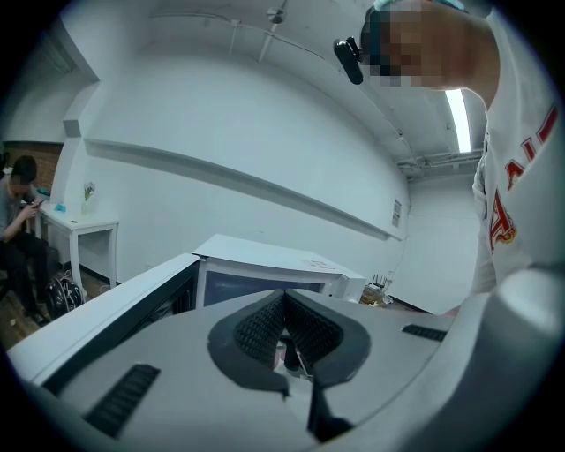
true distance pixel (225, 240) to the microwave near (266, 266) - 8 in
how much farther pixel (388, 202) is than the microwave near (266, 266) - 73 in
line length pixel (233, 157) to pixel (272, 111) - 28 in
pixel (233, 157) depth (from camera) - 43 in
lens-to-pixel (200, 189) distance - 44 in
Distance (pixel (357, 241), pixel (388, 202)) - 42 in
